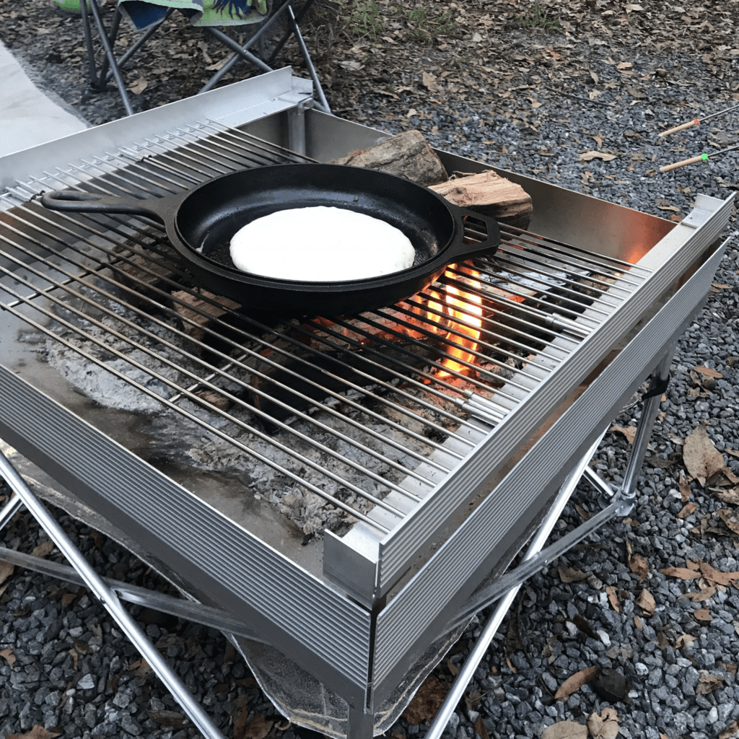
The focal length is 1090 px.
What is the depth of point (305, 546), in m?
0.992
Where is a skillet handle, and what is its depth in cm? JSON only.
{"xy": [101, 203], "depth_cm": 104.1}
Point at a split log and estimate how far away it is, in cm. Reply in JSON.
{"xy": [400, 159], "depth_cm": 131.1}
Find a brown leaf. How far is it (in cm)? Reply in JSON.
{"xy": [701, 455], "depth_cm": 155.7}
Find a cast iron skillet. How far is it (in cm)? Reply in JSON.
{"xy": [285, 190], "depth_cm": 122.0}
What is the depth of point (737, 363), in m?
1.757
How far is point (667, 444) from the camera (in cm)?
158.7
